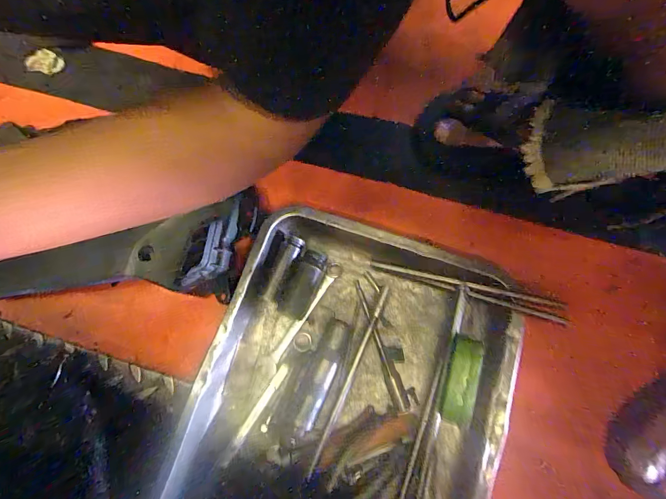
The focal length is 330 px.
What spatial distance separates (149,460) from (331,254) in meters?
0.29

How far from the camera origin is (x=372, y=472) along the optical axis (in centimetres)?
34.3

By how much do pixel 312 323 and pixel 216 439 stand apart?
0.16 m

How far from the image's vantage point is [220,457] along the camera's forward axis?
351 millimetres

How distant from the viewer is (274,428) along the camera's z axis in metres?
0.36

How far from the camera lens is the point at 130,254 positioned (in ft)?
1.22

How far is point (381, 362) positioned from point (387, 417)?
0.187 feet

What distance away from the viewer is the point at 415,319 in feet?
1.28

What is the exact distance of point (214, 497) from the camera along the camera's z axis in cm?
34.1

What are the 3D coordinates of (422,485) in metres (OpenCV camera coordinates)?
(0.087, 0.231, 0.327)

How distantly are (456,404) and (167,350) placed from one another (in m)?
0.32

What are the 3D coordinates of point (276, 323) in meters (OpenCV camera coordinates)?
(-0.067, 0.087, 0.391)

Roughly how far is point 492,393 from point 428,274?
0.13 metres

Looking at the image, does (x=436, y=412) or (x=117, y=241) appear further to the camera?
(x=117, y=241)

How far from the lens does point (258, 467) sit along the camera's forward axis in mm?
348

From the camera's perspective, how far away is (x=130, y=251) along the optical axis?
0.37m

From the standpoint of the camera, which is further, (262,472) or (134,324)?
(134,324)

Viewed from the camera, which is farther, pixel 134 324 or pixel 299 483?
pixel 134 324

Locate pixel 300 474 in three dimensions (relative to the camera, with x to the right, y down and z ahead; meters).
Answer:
(-0.033, 0.229, 0.339)

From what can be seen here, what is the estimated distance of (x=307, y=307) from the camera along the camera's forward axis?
0.38 metres

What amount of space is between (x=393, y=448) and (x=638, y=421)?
24.2 cm
